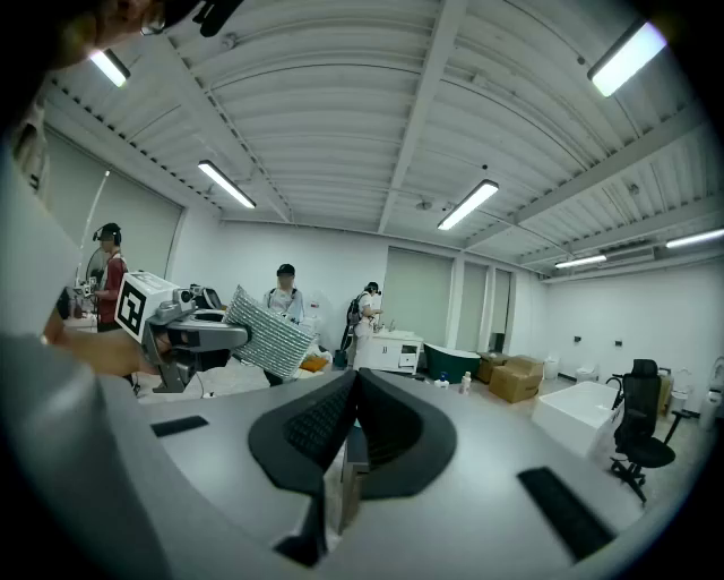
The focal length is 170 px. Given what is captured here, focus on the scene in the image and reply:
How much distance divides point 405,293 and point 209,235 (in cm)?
467.3

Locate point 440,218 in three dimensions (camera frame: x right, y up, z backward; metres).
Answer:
(1.366, 1.211, -2.718)

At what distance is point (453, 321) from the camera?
11.272 feet

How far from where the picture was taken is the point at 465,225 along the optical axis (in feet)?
9.160

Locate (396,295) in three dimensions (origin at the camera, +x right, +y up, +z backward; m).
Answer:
(0.716, -0.160, -3.539)

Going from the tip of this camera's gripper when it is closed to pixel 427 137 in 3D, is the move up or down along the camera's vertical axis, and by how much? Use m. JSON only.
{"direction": "up", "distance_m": 1.479}

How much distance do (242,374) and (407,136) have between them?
3449mm

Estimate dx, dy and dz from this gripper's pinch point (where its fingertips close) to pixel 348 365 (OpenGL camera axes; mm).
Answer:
(-229, -1329, -2773)

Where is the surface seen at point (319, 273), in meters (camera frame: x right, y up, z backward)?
(-0.869, 0.283, -3.416)

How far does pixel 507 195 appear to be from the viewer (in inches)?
66.71

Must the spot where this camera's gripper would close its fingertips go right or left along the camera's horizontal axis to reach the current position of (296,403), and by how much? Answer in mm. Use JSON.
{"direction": "left", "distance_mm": 21}

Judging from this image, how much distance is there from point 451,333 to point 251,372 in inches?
151.21

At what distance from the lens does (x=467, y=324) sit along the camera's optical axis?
11.691 ft

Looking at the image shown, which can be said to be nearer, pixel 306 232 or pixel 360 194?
pixel 360 194

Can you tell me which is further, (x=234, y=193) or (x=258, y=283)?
(x=258, y=283)

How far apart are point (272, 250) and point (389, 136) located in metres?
3.093

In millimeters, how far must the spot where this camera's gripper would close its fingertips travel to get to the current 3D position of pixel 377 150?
2095

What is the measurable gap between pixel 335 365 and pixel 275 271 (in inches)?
89.08

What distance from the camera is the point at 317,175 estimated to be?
2.061 m

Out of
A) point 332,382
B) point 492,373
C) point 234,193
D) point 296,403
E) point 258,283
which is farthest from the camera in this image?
point 258,283

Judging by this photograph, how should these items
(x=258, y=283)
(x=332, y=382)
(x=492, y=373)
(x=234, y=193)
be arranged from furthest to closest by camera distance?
(x=258, y=283) > (x=492, y=373) > (x=234, y=193) > (x=332, y=382)

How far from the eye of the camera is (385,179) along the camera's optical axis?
6.612 feet

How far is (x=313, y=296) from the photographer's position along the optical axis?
3.112 m

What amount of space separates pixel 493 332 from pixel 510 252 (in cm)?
199.4

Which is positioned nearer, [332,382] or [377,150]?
[332,382]

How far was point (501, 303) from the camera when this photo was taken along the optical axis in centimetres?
363.3

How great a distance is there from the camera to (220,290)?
323.5cm
